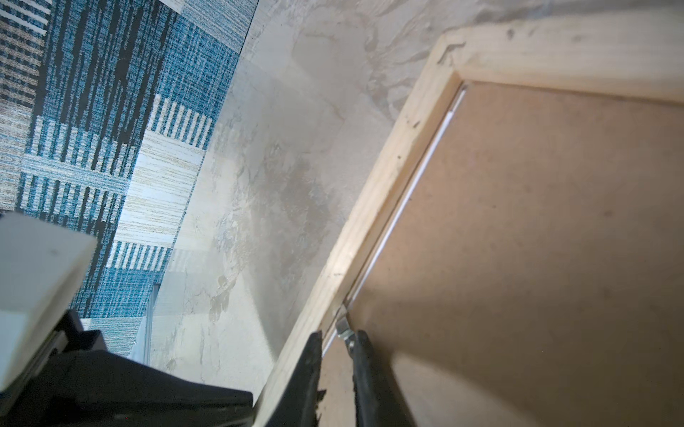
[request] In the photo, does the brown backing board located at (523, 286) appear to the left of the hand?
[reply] no
